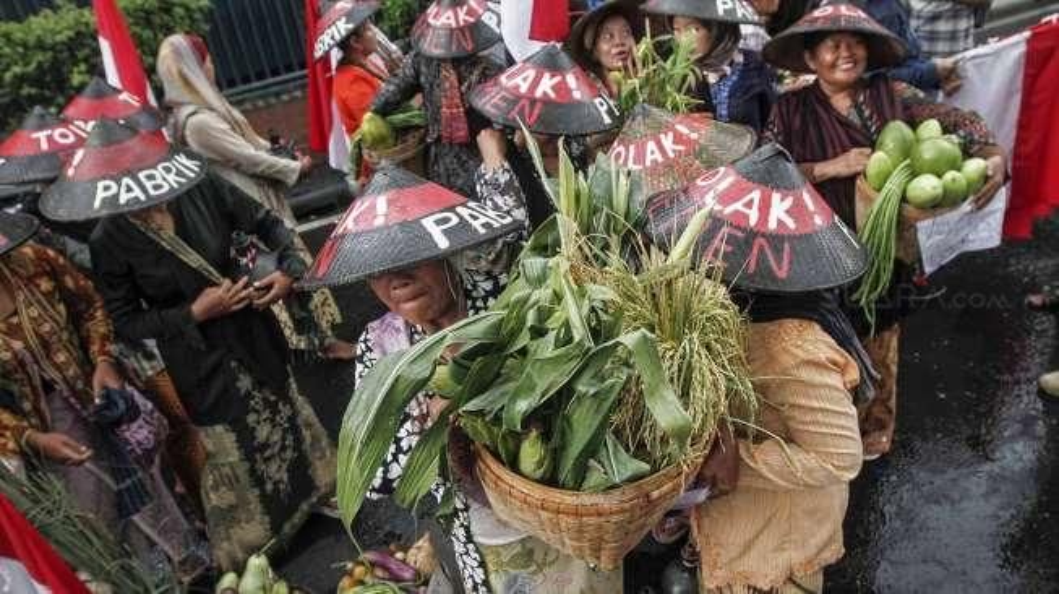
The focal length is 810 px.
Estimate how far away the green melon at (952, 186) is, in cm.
263.9
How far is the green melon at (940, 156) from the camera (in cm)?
267.6
